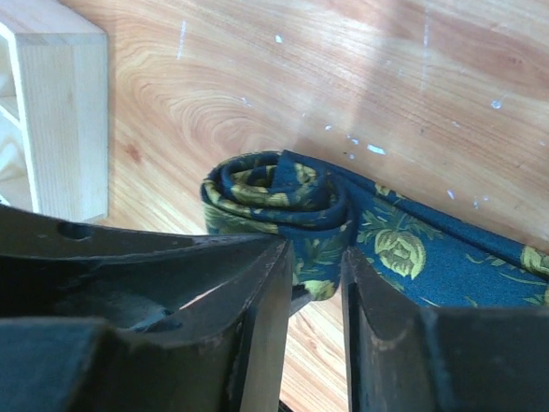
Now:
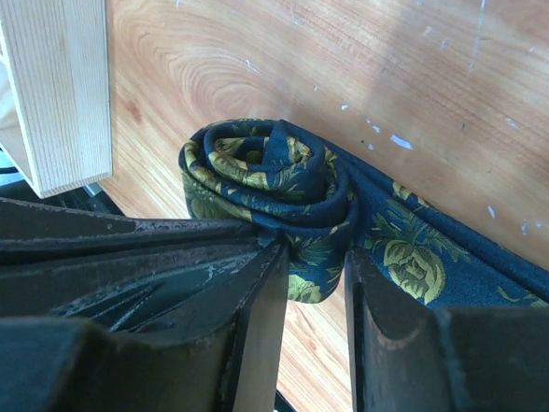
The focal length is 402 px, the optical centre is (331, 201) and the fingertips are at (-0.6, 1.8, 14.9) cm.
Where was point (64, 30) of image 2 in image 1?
[73, 86]
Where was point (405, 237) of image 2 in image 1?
[391, 226]
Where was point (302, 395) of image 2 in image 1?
[303, 397]
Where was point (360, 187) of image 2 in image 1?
[351, 192]
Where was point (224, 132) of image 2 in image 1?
[234, 167]
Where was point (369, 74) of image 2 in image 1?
[346, 99]
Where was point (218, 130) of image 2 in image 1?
[230, 166]
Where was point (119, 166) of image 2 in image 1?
[116, 207]
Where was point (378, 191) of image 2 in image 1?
[365, 193]
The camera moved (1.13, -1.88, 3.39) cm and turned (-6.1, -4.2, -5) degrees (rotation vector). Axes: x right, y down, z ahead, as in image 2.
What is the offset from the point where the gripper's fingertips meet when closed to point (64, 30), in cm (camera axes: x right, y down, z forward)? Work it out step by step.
Match in image 1: (73, 86)
Lens distortion: small
Without the rotation = (73, 86) rotated by (6.1, 4.2, 5) degrees = (116, 23)
Disparity in x = 116 − 64 = 52 px
Pixels from centre = 116 − 331 = -215 px
Depth = (focal length × move right − pixels from centre × move ahead) / disparity = (402 × 1.13 − (-215) × 3.39) / 52 = (454.26 − (-728.85)) / 52 = 1183.11 / 52 = 22.8 cm
Right of the camera ≈ -15.3 cm
Down from the camera ≈ -9.8 cm
Offset = (right, down, depth) − fingertips = (-15.3, -9.8, 22.8) − (-0.6, 1.8, 14.9) = (-14.7, -11.6, 7.9) cm
Between the fingers? no
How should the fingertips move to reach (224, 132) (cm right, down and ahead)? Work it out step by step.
Match in image 1: (234, 167)
Lens distortion: small
Without the rotation = (234, 167) rotated by (6.1, 4.2, 5) degrees = (269, 117)
Disparity in x = 269 − 224 = 45 px
Pixels from centre = 269 − 331 = -62 px
Depth = (focal length × move right − pixels from centre × move ahead) / disparity = (402 × 1.13 − (-62) × 3.39) / 45 = (454.26 − (-210.18)) / 45 = 664.44 / 45 = 14.8 cm
Right of the camera = (x − centre x) × depth / focal length = (224 − 331) × 14.8 / 402 = -3.9 cm
Down from the camera = (y − centre y) × depth / focal length = (132 − 201) × 14.8 / 402 = -2.5 cm
Offset = (right, down, depth) − fingertips = (-3.9, -2.5, 14.8) − (-0.6, 1.8, 14.9) = (-3.3, -4.3, -0.1) cm
Between the fingers? no
